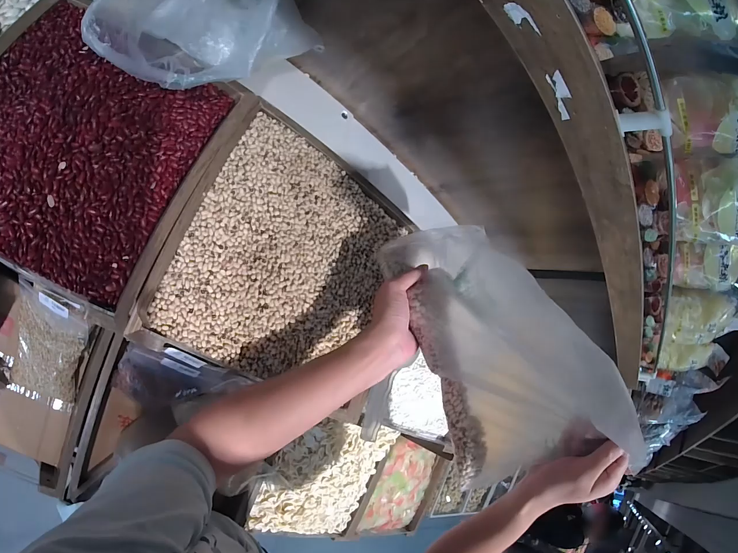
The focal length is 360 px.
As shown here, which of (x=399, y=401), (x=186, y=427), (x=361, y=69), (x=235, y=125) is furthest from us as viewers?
(x=399, y=401)

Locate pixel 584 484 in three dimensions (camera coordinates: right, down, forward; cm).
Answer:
(20.4, 17.4, 23.3)

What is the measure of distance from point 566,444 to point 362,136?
54.7 centimetres

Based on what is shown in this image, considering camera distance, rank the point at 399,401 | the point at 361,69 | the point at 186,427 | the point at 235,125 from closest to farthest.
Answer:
the point at 186,427
the point at 235,125
the point at 361,69
the point at 399,401

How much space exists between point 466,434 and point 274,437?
212 mm

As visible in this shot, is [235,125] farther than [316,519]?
No

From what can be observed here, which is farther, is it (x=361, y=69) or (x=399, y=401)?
(x=399, y=401)

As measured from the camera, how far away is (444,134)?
0.59m

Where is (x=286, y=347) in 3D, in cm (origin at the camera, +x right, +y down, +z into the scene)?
(-10.5, 9.1, 43.7)

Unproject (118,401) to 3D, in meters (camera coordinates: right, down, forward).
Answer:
(-0.415, 0.202, 0.455)

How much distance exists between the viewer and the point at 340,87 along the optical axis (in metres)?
0.53

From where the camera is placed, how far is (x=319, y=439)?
643 mm

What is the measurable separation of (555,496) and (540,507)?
0.03m

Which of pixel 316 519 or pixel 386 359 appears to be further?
pixel 316 519

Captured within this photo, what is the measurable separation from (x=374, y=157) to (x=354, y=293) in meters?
0.25

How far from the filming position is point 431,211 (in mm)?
689

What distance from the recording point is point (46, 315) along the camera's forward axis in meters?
0.34

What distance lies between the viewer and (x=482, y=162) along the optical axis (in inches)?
25.83

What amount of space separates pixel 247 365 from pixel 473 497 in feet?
4.48

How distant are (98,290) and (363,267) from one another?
1.190 ft

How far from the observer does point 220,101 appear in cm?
39.1

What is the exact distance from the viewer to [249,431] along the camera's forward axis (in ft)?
1.05

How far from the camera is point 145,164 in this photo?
1.061ft
